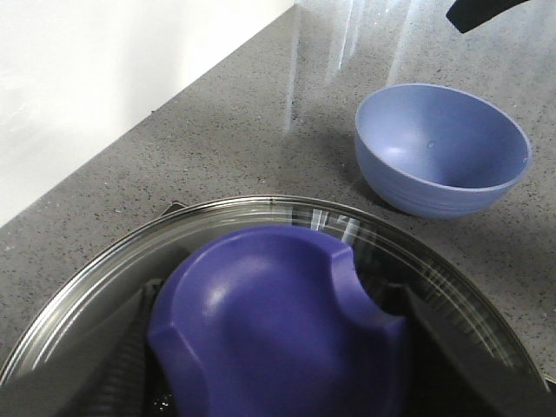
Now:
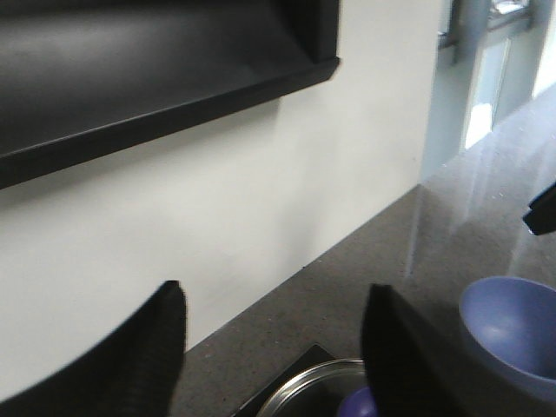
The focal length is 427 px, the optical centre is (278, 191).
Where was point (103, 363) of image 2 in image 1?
on the gripper
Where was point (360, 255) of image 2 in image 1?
[228, 91]
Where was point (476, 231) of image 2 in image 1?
[363, 50]
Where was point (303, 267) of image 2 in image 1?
[153, 111]
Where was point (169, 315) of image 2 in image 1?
on the gripper
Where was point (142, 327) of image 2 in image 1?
on the gripper
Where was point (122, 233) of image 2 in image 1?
out of view
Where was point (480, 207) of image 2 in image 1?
[365, 24]
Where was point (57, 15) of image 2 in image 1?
out of view
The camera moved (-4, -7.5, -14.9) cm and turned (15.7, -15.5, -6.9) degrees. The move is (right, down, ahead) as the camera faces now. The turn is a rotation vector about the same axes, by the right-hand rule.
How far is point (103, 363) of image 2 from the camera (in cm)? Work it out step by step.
Match in image 1: it moves with the camera, so can't triangulate
Depth ≈ 7.6 cm
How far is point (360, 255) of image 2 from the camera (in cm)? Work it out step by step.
Match in image 1: (228, 91)
Lens distortion: small
Without the rotation = (228, 91) rotated by (-15.7, 15.5, 6.9) degrees = (350, 212)
Disparity in y = 212 - 255 = -43 px
Pixels from centre = 212 - 191 = 21 px
Depth = (focal length × move down - pixels from centre × move ahead) / disparity = (427 × (-7.5) - 21 × (-14.9)) / (-43) = (-3202.5 - (-312.9)) / (-43) = -2889.6 / (-43) = 67.2 cm
